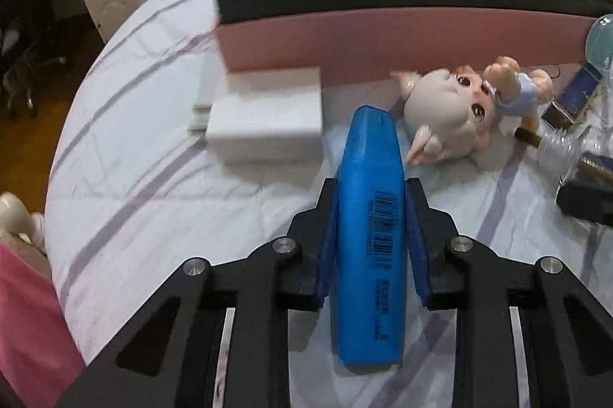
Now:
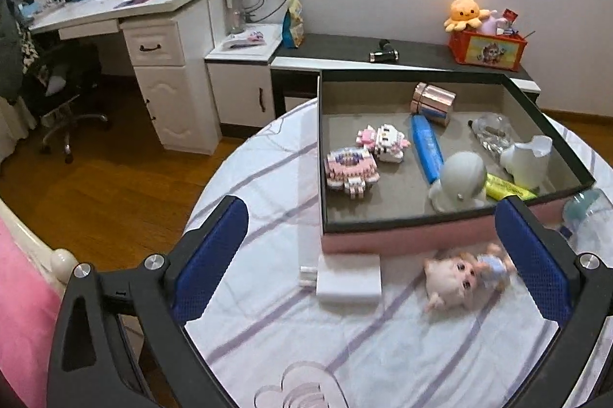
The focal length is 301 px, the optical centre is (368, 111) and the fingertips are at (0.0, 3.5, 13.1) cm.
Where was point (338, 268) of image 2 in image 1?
[247, 91]
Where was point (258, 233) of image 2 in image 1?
[150, 71]
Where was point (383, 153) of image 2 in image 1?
out of view
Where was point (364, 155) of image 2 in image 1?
out of view
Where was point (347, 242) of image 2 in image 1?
[263, 42]
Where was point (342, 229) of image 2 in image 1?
[252, 9]
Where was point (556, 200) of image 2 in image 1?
[574, 16]
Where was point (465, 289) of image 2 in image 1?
[476, 117]
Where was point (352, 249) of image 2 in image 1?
[275, 62]
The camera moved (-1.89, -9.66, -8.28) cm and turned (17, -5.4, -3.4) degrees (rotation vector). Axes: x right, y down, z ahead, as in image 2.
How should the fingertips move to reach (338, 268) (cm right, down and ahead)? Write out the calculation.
In image 1: (247, 91)
Lens distortion: too large to triangulate
Depth by eye ≈ 21.1 cm
Right of the camera ≈ -2.4 cm
Down from the camera ≈ 12.3 cm
From the fingertips = (right, down, depth) - fingertips = (-2.4, 12.3, 21.1) - (0.0, 3.5, 13.1) = (-2.4, 8.8, 8.0) cm
Is that point where the fingertips would close? no
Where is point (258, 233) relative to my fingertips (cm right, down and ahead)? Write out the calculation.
In image 1: (150, 71)
Lens distortion: too large to triangulate
Depth by eye ≈ 24.5 cm
Right of the camera ≈ -10.1 cm
Down from the camera ≈ 11.1 cm
From the fingertips = (right, down, depth) - fingertips = (-10.1, 11.1, 24.5) - (0.0, 3.5, 13.1) = (-10.1, 7.6, 11.4) cm
Is that point where the fingertips would close? no
